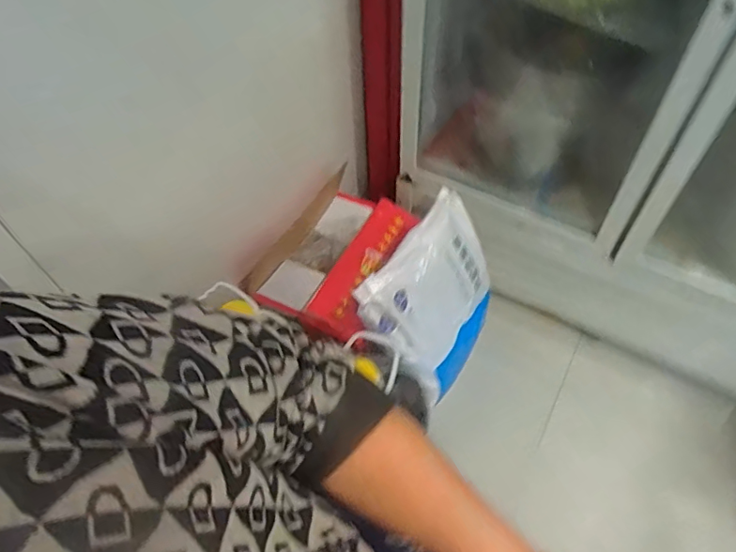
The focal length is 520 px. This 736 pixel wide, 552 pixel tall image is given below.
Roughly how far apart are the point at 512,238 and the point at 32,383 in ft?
4.264

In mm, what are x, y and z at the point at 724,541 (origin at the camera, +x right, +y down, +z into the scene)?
(910, 677, 1209)

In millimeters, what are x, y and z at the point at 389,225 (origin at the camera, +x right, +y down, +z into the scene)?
(64, -133, 1408)

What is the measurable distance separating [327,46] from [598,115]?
78.2 cm

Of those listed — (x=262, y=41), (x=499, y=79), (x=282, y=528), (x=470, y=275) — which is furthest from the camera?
(x=499, y=79)

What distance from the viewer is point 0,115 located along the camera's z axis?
794 millimetres

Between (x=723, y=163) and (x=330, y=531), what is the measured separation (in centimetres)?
119.8

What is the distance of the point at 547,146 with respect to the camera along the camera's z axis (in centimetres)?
131.5

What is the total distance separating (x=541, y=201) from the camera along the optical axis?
5.570 feet

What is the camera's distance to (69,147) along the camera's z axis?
0.868 meters

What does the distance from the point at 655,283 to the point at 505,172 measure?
47.7cm

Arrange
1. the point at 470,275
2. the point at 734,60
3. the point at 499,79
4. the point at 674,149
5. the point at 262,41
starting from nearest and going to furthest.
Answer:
the point at 734,60 < the point at 674,149 < the point at 262,41 < the point at 470,275 < the point at 499,79

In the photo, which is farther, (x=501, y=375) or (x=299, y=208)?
(x=501, y=375)

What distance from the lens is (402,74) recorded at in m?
1.198

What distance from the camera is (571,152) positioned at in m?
1.554

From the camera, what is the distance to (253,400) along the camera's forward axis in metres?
0.272

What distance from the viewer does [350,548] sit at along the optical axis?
0.274m

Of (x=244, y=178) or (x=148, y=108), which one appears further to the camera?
(x=244, y=178)

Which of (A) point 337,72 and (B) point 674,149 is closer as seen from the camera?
(B) point 674,149

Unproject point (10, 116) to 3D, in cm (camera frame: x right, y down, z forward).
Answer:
(-48.5, -21.8, 79.9)

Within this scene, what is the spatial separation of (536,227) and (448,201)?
30.8cm

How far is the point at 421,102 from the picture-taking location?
4.177ft

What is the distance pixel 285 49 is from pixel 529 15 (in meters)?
0.630
